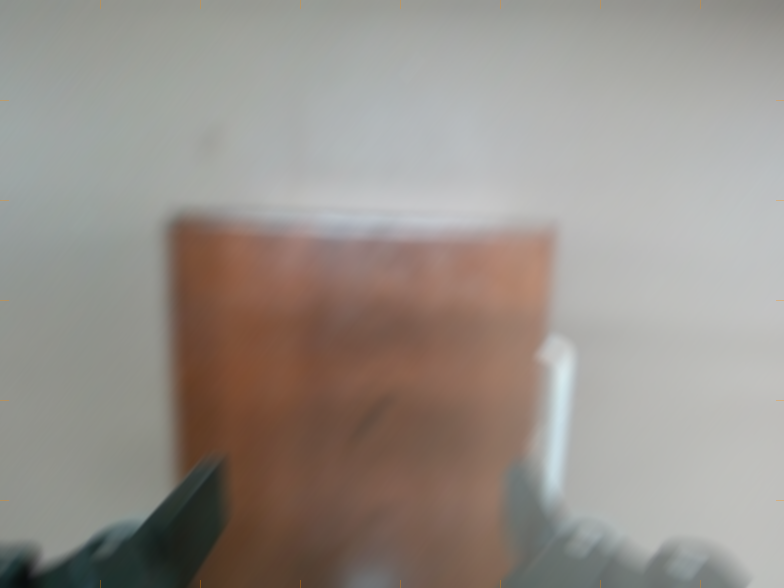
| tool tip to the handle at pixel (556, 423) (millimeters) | 304 |
